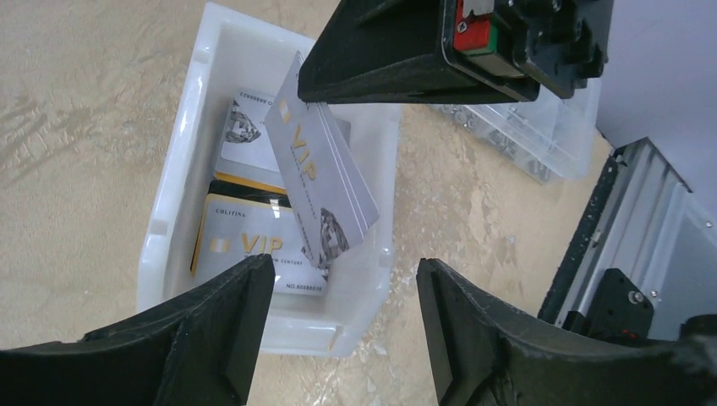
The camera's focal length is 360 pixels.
The additional distance from the camera to the surface at x=604, y=291, beyond the surface at x=219, y=189, is 5 in.
Between the bin @ x=176, y=173 and the surface at x=275, y=230, the more distant from the lens is the surface at x=275, y=230.
For the surface at x=202, y=304 versus the surface at x=616, y=276, closer to the camera is the surface at x=202, y=304.
From where the picture was taken, the surface at x=279, y=241 is about 10 in away.
In this image, the depth of the surface at x=145, y=70 is roughly 10 in.
